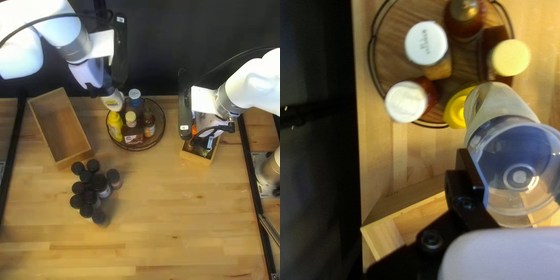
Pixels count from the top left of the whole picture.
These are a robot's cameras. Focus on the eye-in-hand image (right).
Now find how far the point at (x=451, y=10) is from the bottle at (x=499, y=104). (Unit: m)

0.180 m

What distance separates the point at (x=514, y=167) from the camera (m)?

0.162 m

In this picture, how far from the camera is the point at (x=486, y=234) (m)?

0.080 m

Give an estimate of the distance between the point at (x=310, y=12) and the point at (x=486, y=234). (Unit: m)

0.718 m

